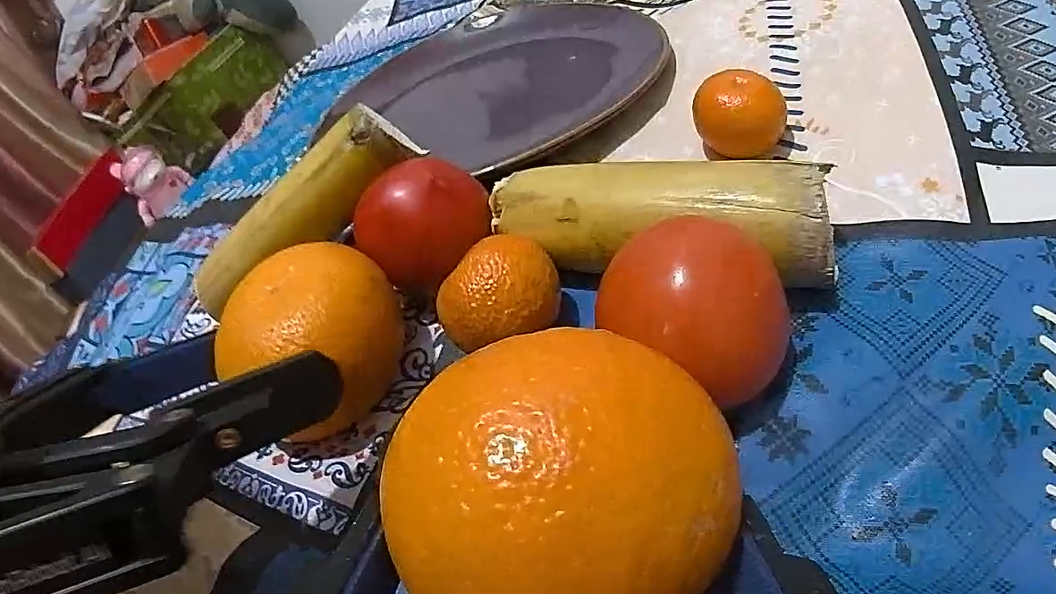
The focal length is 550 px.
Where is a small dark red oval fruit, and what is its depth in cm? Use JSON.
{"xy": [689, 288], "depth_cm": 11.7}
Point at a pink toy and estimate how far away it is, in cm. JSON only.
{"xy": [158, 182], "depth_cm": 80.4}
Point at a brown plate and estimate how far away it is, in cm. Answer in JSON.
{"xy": [491, 94], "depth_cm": 27.0}
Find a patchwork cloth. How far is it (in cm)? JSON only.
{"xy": [987, 433], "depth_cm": 10.5}
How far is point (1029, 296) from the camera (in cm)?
11.4
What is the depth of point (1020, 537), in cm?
8.8
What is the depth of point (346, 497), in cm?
14.9
